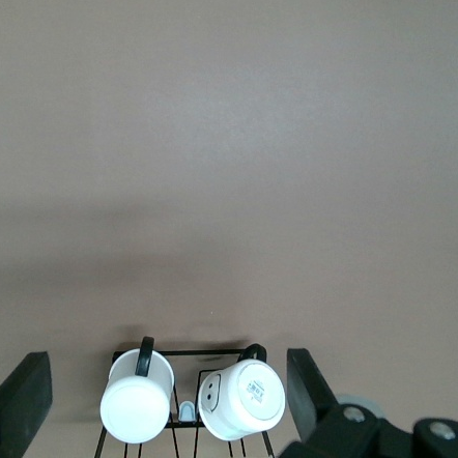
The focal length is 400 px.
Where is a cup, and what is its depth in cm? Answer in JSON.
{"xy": [135, 408], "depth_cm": 48.7}
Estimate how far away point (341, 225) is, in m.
0.62
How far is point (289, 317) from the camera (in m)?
0.64
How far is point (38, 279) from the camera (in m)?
0.62
